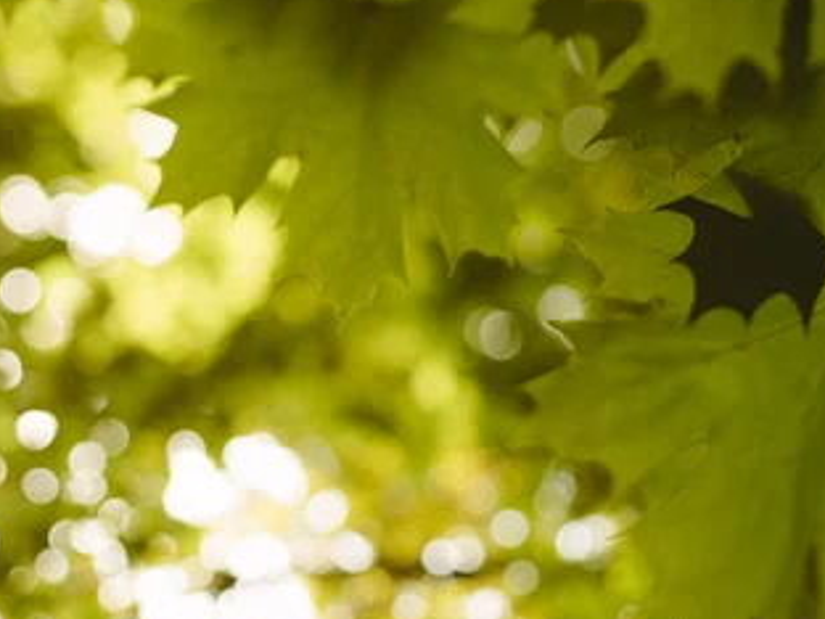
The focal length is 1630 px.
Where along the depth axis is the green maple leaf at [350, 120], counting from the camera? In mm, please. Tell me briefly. The depth is 555 millimeters.
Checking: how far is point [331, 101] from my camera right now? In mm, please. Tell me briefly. 556 millimeters or so.
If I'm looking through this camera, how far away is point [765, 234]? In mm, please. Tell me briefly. Depth: 442 millimeters.
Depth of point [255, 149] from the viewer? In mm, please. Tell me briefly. About 556 millimeters.
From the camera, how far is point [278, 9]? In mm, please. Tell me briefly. Around 569 millimeters.
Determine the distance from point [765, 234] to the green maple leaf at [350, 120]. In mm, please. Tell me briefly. Looks like 168 millimeters.
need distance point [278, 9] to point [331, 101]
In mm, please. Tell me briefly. roughly 41 millimeters
